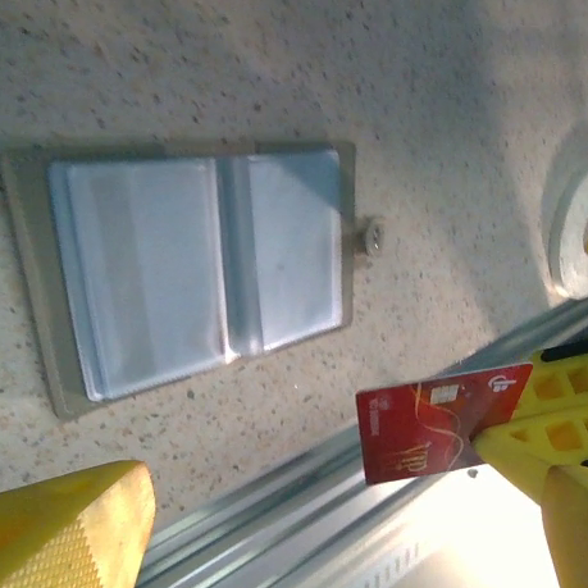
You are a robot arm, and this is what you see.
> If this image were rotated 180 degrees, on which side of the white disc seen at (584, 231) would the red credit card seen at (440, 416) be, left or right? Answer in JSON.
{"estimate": "right"}
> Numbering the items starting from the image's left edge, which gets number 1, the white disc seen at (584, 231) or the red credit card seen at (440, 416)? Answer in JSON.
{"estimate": "the red credit card"}
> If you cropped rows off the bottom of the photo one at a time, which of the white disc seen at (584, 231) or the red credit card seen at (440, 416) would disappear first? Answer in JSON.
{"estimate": "the red credit card"}
